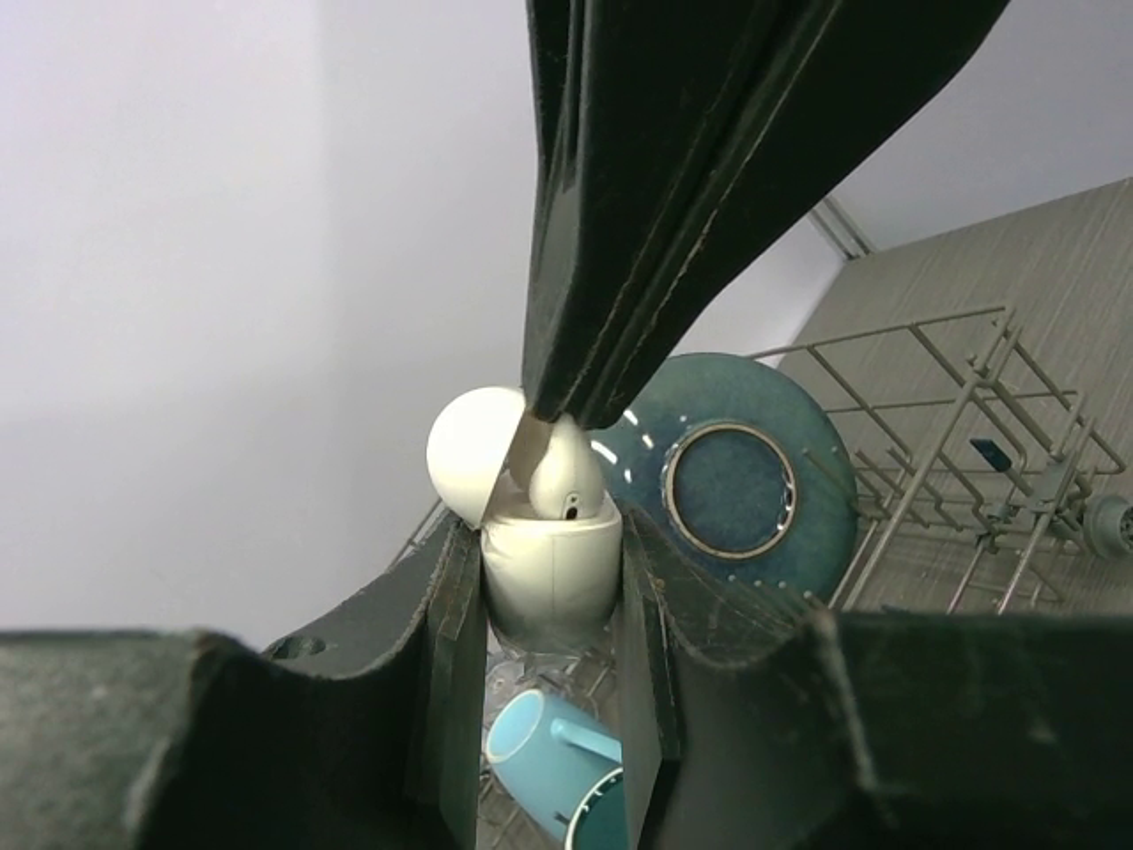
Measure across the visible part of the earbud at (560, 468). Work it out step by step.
Actual size ≈ 1.1 cm
Edge pixels: (535, 468), (599, 468)
Size in pixels = 599 − 535 = 64 px
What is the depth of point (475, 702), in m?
0.113
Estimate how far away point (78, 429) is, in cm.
59.8
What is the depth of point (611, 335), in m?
0.098
